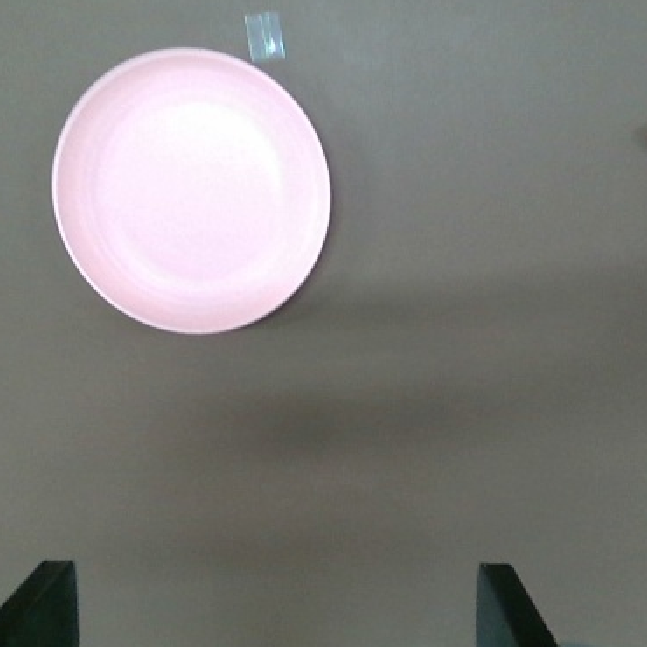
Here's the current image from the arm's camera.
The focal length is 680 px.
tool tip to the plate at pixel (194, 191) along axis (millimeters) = 342
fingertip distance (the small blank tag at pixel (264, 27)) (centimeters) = 41
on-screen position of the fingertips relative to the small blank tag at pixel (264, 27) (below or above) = below
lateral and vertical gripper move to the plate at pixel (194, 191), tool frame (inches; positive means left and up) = 3, 5
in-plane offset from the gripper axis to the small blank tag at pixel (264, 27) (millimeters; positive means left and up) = 30, 241
